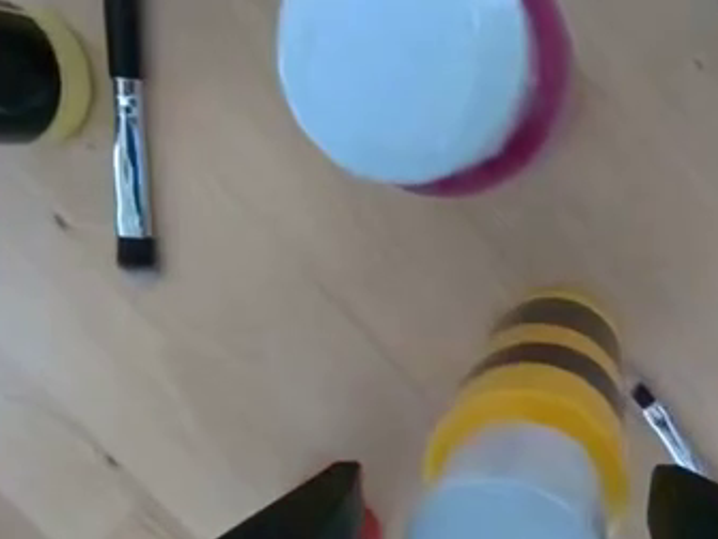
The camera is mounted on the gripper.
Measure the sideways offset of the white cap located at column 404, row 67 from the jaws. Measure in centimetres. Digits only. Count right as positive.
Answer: -1.5
